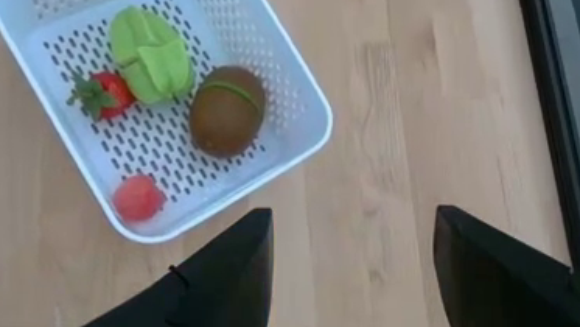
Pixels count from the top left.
Operator: In the left-right direction, how far is the pink-red ball seen at (139,196) from the fingers?
Options: right 11.8 centimeters | left 11.8 centimeters
Robot: left 11.8 centimeters
Operator: Say whether the strawberry seen at (103,92) is less than 40 centimeters from the pincer tips.
Options: No | Yes
Robot: Yes
Operator: How far should the end effector advance along its axis to be level with the pink-red ball seen at (139,196)?
Options: 28.1 centimeters | 19.8 centimeters | 39.8 centimeters | 56.5 centimeters
Robot: 19.8 centimeters
